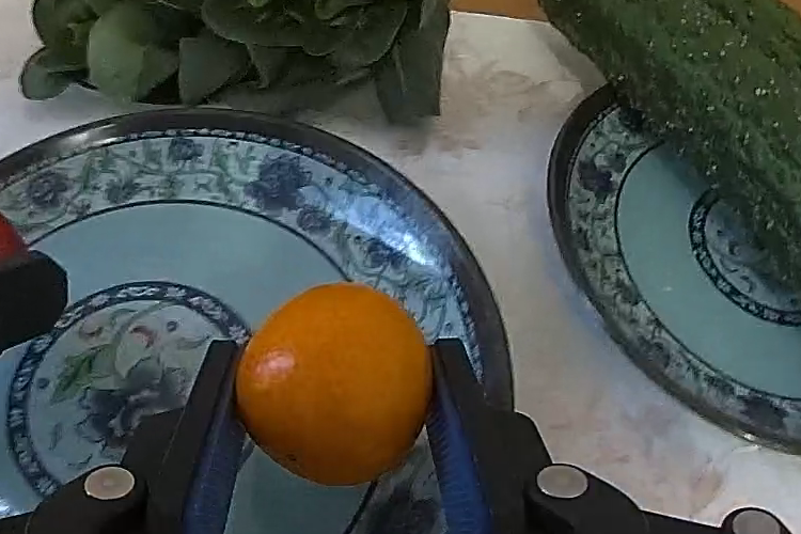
Should the plate at (181, 221) go left or right if it is to be horizontally centred in this photo?
right
Is the orange at (335, 376) too broad to fit between fingers with a 7 cm opening?
no
Which way, left or right, should the plate at (181, 221) be dragged across the image to reach the orange at (335, 376)?
right
Against the plate at (181, 221), is the orange at (335, 376) farther from or nearer to the camera? Reply farther or closer.
closer
